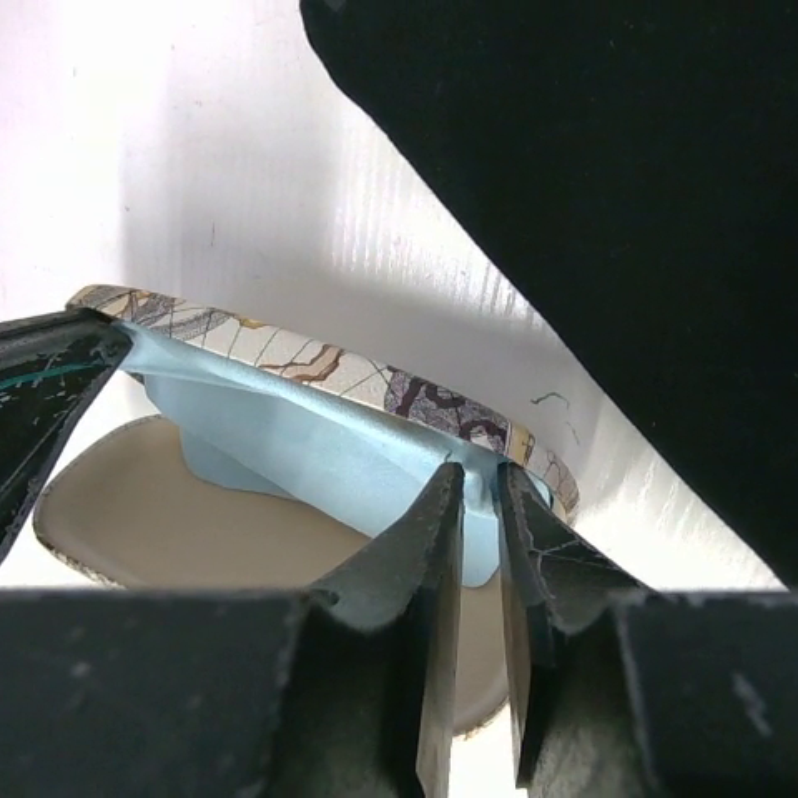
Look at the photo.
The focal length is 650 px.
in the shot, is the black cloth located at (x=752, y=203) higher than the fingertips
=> yes
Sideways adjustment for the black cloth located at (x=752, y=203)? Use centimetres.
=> 5.4 cm to the right
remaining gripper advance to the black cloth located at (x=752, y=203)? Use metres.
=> 0.029 m
